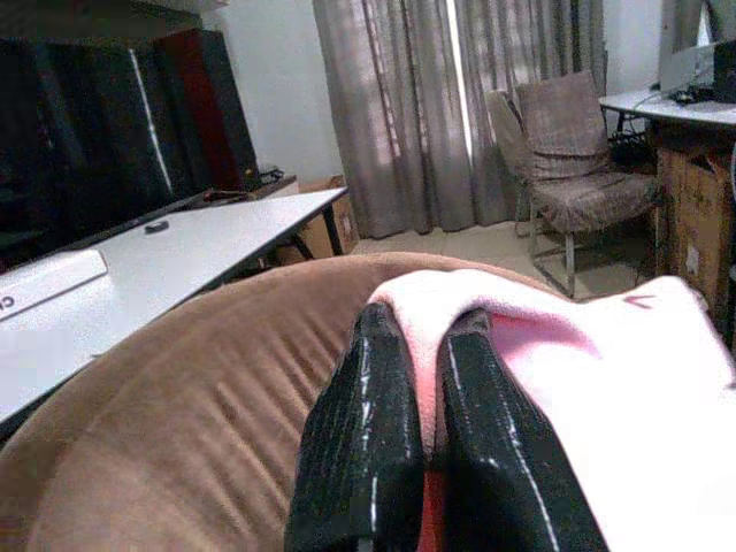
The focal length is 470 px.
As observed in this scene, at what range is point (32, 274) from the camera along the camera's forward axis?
0.948m

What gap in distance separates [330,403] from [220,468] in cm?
54.0

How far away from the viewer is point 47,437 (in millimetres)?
455

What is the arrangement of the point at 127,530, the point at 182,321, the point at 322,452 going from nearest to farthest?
the point at 322,452 < the point at 127,530 < the point at 182,321

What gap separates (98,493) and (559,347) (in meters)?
0.492

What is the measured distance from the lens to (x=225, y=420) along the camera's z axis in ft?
1.854

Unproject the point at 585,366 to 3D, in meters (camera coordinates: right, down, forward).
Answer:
(0.051, 0.022, 0.111)

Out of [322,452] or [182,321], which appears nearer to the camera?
[322,452]

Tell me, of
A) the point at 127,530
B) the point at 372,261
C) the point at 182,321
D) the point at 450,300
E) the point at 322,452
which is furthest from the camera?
the point at 372,261

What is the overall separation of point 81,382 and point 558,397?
0.539 meters

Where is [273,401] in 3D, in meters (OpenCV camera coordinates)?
(-0.127, 0.165, 0.609)

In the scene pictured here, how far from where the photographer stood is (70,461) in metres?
0.450

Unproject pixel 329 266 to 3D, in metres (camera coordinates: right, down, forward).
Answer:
(-0.065, -0.013, 0.735)

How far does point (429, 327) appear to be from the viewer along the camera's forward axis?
83 mm

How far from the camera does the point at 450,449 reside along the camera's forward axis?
6.5 cm

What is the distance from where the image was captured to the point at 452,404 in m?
0.068

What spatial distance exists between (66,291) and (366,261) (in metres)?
0.678

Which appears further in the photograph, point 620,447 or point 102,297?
point 102,297

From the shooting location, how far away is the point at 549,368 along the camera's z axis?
0.107 m

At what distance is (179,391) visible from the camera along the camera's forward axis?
548mm

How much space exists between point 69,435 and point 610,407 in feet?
1.701

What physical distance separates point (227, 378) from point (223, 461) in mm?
97

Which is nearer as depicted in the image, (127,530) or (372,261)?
(127,530)
